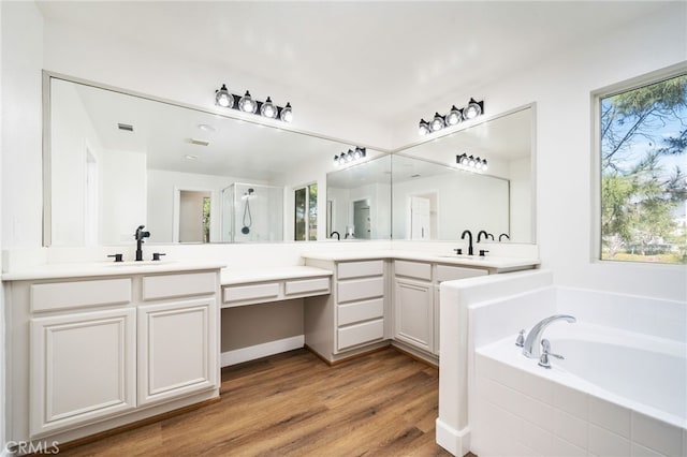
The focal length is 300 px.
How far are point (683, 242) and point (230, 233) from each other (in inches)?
123

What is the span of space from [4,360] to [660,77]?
3.98 m

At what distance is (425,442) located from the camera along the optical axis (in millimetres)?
1601

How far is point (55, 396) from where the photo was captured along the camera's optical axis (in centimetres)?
149

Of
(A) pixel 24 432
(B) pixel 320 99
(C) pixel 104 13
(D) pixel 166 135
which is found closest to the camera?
(A) pixel 24 432

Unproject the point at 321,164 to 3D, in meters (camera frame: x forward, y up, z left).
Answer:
(3.13, 0.67, 0.23)

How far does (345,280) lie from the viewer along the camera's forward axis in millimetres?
2582

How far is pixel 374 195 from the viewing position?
3.56 metres

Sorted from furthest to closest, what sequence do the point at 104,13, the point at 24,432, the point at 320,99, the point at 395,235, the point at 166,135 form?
the point at 395,235 > the point at 320,99 > the point at 166,135 > the point at 104,13 > the point at 24,432

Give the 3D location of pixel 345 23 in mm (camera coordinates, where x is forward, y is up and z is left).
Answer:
(1973, 1368, -11)

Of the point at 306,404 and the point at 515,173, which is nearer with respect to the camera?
the point at 306,404

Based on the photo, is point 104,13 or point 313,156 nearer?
point 104,13

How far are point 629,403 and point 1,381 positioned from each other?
2.63 meters

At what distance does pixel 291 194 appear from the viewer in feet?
9.57

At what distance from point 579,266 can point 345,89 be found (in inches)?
95.3

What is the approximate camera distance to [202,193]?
97.0 inches

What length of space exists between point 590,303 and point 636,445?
4.17 ft

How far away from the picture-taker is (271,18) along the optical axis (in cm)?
193

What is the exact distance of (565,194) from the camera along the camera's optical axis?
2203 millimetres

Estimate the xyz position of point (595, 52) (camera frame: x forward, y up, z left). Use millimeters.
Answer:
(2074, 1235, -1761)

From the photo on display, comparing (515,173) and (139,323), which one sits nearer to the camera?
(139,323)

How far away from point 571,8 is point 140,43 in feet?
9.57

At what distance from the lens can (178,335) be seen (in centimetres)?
180
